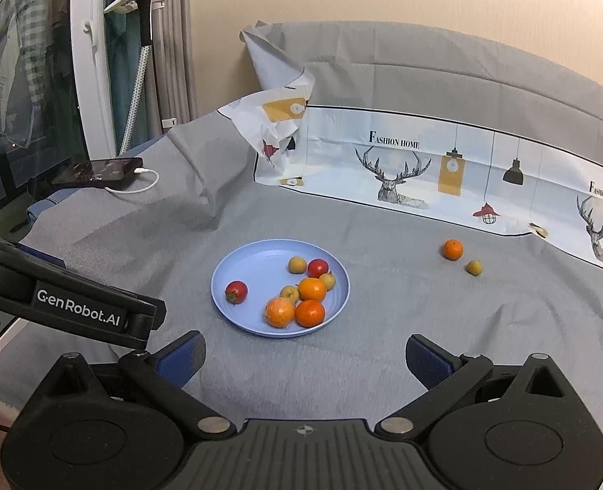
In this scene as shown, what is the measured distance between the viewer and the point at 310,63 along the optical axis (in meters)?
0.720

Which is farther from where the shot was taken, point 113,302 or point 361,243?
point 361,243

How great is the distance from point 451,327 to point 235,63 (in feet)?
3.475

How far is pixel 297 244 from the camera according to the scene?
0.517 metres

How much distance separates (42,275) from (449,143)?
0.795 meters

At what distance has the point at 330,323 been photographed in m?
0.411

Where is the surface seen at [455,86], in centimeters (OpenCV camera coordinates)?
(36.9, -38.9, 62.0)

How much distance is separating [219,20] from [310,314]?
1.091 meters

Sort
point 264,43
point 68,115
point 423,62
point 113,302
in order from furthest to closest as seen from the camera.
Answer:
point 68,115 → point 264,43 → point 423,62 → point 113,302

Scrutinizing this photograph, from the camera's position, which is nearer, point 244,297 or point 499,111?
point 244,297

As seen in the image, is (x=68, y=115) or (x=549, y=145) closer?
(x=549, y=145)

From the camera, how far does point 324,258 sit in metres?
0.495

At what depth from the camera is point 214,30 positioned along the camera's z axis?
3.032 feet

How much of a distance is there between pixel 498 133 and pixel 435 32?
297mm

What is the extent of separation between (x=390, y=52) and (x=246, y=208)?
0.526m

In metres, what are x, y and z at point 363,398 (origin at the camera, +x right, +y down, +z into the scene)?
(0.070, 0.172, 0.316)

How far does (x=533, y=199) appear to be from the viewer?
0.626 metres

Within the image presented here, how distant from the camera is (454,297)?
1.465 feet

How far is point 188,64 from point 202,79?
87 millimetres

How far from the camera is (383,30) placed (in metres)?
0.632

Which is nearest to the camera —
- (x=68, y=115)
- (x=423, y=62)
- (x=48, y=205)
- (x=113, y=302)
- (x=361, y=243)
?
(x=113, y=302)

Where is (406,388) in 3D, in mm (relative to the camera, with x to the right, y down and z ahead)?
(124, 167, 323)

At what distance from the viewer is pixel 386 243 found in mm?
566
